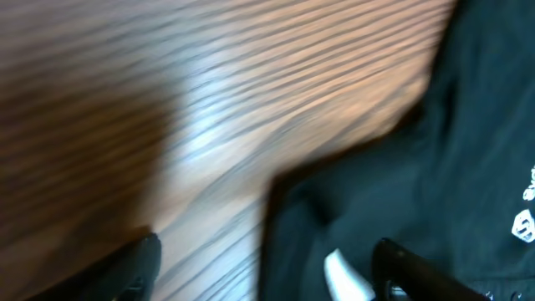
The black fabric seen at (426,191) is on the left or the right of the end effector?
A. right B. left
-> A.
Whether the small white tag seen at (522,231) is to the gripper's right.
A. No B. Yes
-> B.
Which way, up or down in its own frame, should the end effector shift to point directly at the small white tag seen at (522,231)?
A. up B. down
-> B.
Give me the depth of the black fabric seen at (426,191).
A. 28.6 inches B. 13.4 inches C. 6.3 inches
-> C.
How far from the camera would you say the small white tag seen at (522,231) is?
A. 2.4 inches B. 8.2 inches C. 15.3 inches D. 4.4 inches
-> B.
